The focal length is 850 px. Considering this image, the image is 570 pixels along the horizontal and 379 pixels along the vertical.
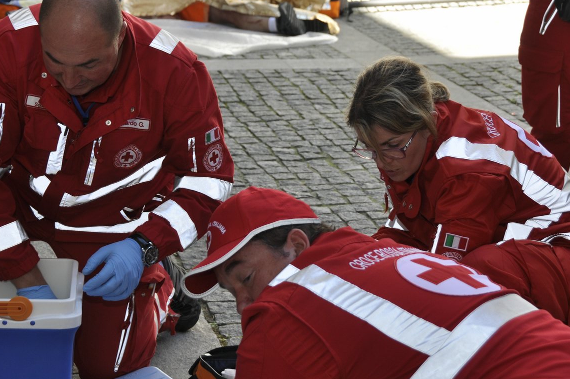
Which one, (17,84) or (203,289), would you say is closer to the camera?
(203,289)

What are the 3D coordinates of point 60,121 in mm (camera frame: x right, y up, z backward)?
(-757, 228, -2875)

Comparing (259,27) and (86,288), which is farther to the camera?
(259,27)

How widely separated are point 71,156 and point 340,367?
5.08 ft

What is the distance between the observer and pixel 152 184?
3.18 metres

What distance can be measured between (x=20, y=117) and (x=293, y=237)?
1308 mm

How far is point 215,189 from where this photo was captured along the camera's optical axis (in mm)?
3002

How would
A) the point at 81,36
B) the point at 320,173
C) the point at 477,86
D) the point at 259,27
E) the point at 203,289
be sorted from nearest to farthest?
the point at 203,289, the point at 81,36, the point at 320,173, the point at 477,86, the point at 259,27

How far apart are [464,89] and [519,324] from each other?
515 cm

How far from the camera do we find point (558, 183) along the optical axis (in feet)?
9.33

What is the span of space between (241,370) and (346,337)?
25 centimetres

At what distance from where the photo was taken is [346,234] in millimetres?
2042

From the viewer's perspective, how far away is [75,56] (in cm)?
269

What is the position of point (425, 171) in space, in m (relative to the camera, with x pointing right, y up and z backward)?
(0.46, 0.06, -2.77)

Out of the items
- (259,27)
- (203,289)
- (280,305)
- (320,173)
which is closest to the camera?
(280,305)

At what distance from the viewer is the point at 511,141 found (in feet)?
9.13

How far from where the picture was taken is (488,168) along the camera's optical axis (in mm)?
2667

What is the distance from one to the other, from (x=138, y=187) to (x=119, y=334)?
20.9 inches

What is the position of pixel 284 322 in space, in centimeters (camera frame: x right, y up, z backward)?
(0, -28, -181)

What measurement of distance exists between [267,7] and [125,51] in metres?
5.38

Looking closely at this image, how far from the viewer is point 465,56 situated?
7698 mm

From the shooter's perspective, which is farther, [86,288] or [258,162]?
[258,162]

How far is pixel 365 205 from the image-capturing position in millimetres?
4634
